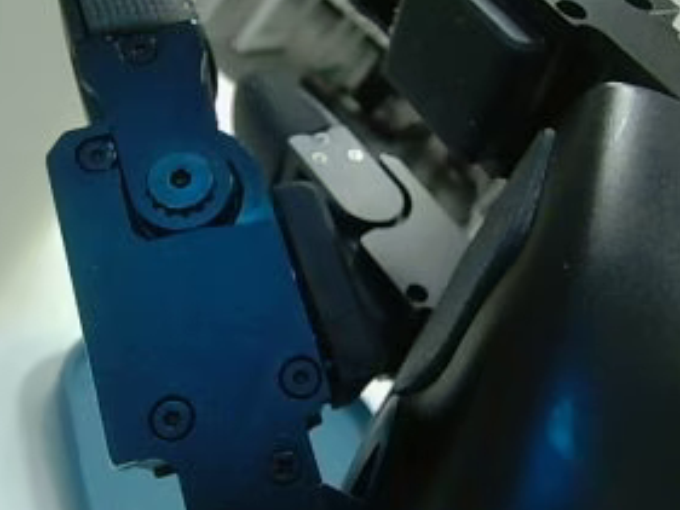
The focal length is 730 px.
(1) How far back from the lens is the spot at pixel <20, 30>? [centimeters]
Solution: 20.6 cm.
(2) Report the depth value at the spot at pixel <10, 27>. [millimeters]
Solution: 205 mm.
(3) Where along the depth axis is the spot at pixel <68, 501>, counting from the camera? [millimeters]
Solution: 235 mm.
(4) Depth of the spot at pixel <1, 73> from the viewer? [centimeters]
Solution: 21.2 cm.
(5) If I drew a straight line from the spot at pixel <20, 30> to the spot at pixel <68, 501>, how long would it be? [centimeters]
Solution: 14.5 cm.
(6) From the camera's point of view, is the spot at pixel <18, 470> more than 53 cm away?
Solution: Nope.
